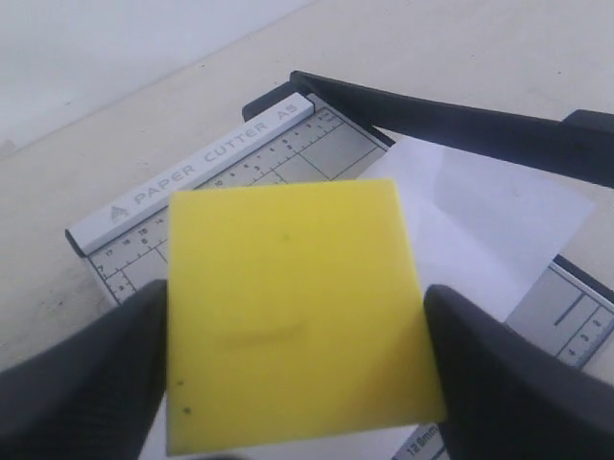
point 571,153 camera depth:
7.6 in.
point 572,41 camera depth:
15.4 in.
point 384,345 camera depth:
4.0 in.
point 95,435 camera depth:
3.0 in.
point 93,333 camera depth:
3.4 in.
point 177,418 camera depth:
3.7 in.
